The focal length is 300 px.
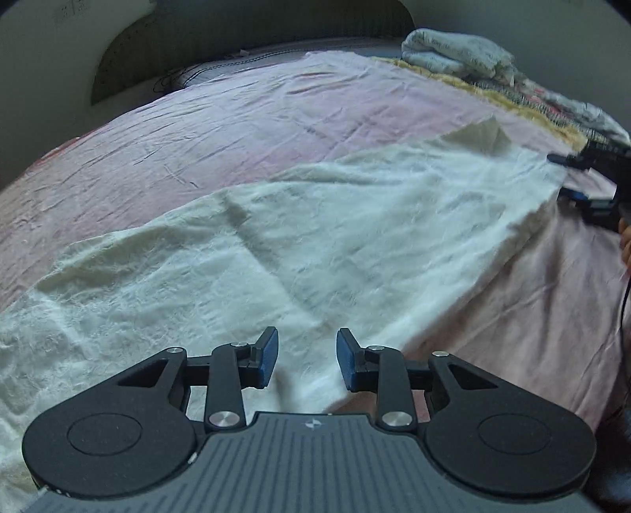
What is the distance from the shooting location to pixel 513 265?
7.79 inches

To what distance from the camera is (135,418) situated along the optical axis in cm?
5.3

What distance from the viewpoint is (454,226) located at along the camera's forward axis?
0.231 meters

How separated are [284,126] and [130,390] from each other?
37.2 cm

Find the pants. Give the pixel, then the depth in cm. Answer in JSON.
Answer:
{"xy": [316, 245], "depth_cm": 22.1}

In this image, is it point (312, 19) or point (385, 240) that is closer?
point (385, 240)

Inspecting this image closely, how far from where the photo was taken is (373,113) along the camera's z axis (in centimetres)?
38.4

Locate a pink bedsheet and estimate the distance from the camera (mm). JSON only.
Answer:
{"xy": [276, 118], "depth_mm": 382}

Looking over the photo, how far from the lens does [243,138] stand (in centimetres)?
34.6

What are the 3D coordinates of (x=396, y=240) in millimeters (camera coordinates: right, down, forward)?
(65, -20, 222)

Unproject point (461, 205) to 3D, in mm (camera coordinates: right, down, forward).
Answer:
(140, -58, 249)

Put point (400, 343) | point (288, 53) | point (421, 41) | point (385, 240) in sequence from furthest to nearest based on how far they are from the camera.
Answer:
1. point (288, 53)
2. point (421, 41)
3. point (385, 240)
4. point (400, 343)

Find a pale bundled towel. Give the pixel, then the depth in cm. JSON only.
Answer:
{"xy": [453, 51], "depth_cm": 65.6}

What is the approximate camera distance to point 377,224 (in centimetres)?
23.3

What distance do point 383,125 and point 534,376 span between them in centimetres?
34.3

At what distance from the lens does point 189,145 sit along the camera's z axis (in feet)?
1.150

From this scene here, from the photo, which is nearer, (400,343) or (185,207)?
(400,343)

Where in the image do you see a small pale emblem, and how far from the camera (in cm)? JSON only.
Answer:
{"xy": [312, 424], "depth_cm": 5.7}

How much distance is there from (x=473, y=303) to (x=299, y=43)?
1533 millimetres

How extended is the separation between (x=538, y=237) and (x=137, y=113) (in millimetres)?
722

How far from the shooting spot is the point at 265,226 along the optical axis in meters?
0.236
